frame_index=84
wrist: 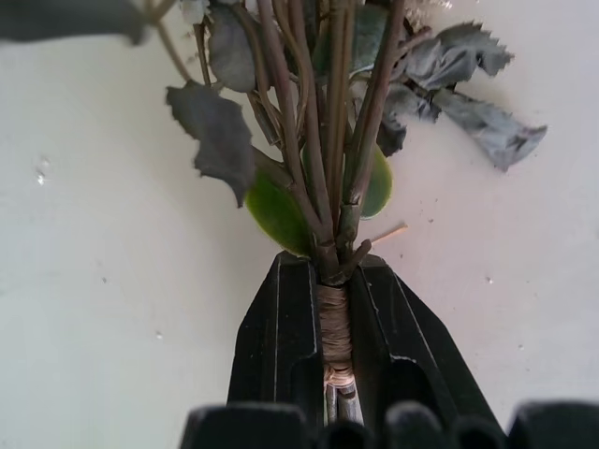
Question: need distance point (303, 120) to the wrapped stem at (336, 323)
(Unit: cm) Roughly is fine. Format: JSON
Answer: {"answer_cm": 5}

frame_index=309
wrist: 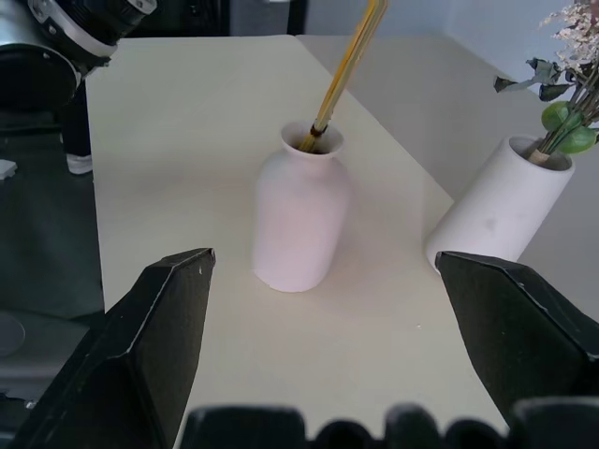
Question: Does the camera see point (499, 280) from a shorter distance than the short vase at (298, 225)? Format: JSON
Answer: {"answer": true}

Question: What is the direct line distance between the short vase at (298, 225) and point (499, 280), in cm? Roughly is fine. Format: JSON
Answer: {"answer_cm": 20}

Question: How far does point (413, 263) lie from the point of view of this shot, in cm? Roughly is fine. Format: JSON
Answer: {"answer_cm": 38}

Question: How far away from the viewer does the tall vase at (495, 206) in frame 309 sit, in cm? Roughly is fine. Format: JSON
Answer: {"answer_cm": 30}

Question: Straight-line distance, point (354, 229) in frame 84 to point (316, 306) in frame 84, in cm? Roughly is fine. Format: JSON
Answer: {"answer_cm": 2}

